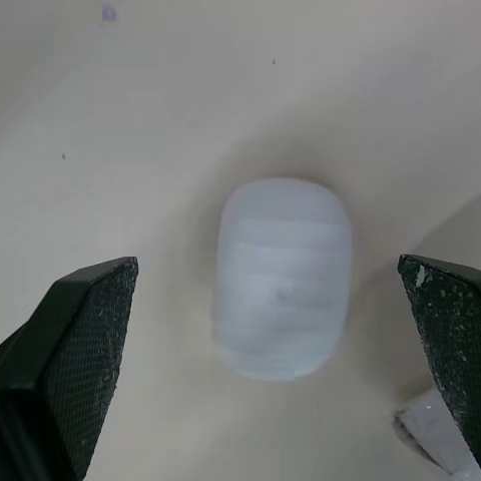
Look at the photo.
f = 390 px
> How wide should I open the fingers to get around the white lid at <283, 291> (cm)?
4.0
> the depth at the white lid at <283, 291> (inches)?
4.6
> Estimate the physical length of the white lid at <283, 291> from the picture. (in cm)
6.2
